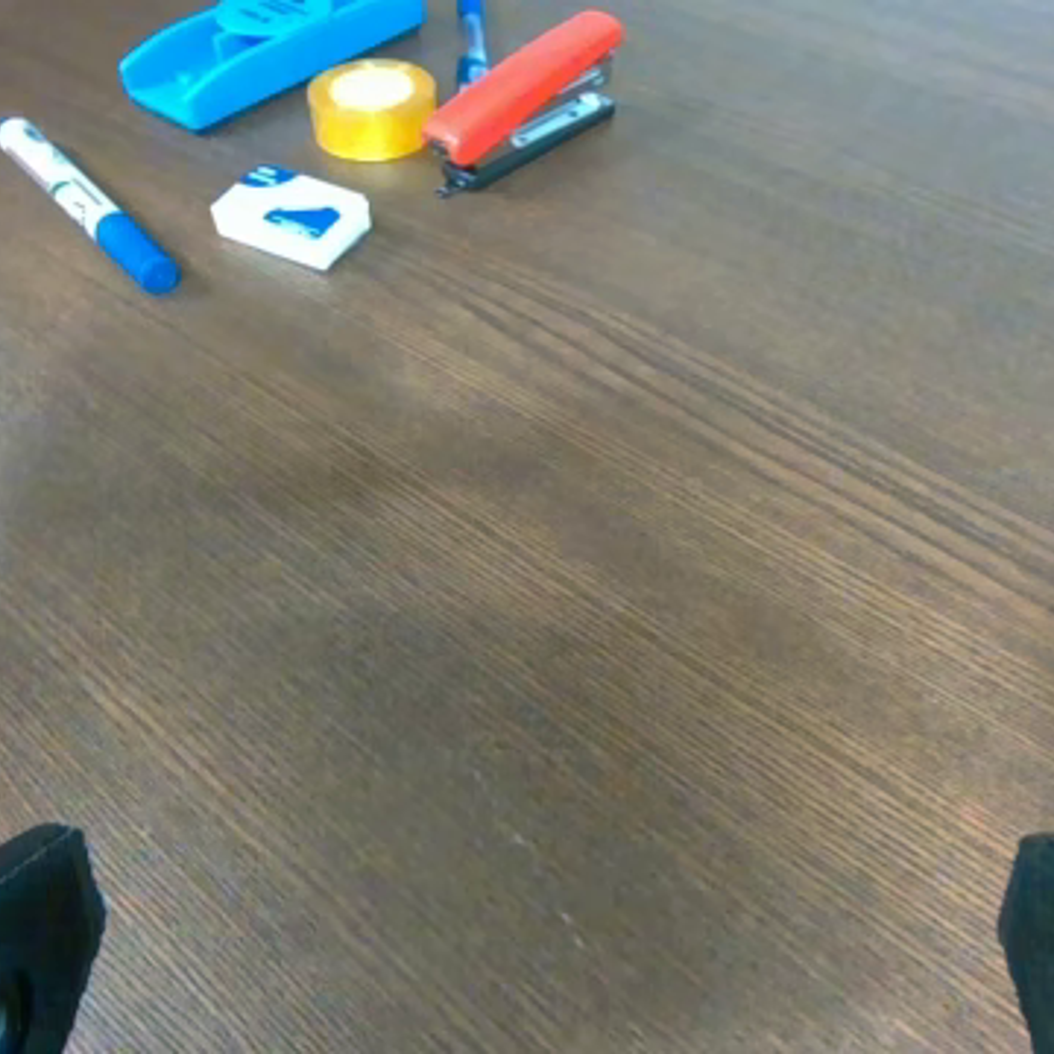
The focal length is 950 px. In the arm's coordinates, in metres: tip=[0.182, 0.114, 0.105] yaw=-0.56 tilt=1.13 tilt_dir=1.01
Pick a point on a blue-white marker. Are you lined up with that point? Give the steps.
Blue-white marker: at (24, 144)
Going straight down, the gripper lands: below the image
Offset right in the image ≈ -0.219 m
Offset up in the image ≈ 0.331 m
Image right, in the arm's axes = (cos(yaw), sin(yaw)) = (cos(-0.56), sin(-0.56)) = (0.847, -0.531)
Image up, in the arm's axes = (-sin(yaw), cos(yaw)) = (0.531, 0.847)
Move = offset right × image right + offset up × image up = -0.219 × (0.847, -0.531) + 0.331 × (0.531, 0.847) = (-0.010, 0.397) m
New position = tip + move = (0.182, 0.114) + (-0.010, 0.397) = (0.172, 0.511) m
Length of the move = √((-0.010)² + 0.397²) = 0.397 m
Lined up (within 0.02 m)? 0.397 ≥ 0.02, so no
